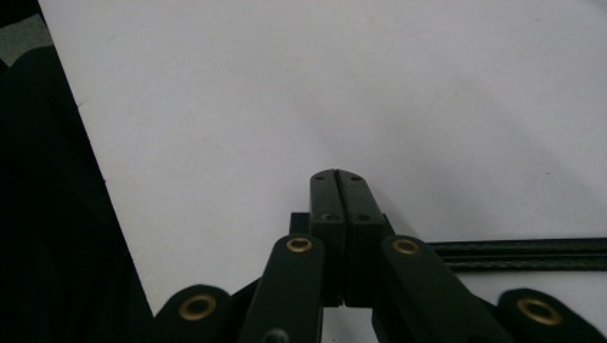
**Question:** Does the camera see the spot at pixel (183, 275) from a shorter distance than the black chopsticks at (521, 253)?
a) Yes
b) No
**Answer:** b) No

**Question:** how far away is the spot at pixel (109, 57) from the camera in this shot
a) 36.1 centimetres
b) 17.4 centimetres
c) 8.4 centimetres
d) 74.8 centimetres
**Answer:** b) 17.4 centimetres

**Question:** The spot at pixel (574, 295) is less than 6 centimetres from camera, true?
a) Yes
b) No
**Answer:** b) No

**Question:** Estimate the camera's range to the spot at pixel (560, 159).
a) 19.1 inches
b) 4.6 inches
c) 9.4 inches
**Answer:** b) 4.6 inches

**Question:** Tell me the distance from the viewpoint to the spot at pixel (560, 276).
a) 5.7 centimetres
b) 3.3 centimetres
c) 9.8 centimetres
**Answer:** c) 9.8 centimetres

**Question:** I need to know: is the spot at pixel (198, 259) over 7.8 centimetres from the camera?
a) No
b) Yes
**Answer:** b) Yes

